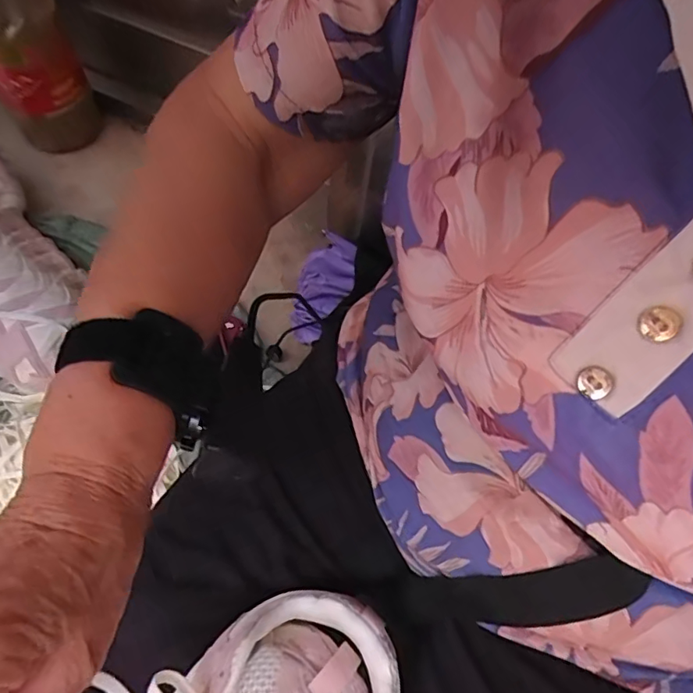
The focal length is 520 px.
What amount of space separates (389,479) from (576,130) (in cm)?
22.9

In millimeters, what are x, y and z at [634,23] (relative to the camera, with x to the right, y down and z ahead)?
(93, -104, 167)

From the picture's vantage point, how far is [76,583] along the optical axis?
174mm

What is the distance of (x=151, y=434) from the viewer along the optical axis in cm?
21.0

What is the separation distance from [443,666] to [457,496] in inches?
4.84

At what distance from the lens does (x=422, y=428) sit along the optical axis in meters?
0.30

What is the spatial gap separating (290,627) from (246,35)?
33.6cm

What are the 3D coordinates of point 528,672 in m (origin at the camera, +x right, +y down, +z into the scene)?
(0.108, 0.193, 0.306)

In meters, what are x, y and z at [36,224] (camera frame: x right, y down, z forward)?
(-0.540, -0.213, 0.899)

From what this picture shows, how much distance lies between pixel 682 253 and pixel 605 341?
39 mm

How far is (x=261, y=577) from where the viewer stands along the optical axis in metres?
0.34

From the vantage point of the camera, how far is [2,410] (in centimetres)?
74.8

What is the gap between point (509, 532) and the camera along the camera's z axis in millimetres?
267

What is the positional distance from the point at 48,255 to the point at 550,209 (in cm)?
83.2

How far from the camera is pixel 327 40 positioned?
0.697ft

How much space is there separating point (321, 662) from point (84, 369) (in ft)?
0.72

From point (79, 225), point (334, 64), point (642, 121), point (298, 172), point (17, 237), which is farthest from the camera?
point (79, 225)

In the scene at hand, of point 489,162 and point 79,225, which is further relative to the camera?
point 79,225

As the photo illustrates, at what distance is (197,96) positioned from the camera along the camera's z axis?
0.804 ft

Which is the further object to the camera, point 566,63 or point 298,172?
point 298,172

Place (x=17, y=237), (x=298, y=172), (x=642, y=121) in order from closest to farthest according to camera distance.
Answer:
(x=642, y=121) → (x=298, y=172) → (x=17, y=237)

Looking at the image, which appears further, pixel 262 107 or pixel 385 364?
pixel 385 364

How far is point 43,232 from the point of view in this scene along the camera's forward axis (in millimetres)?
893
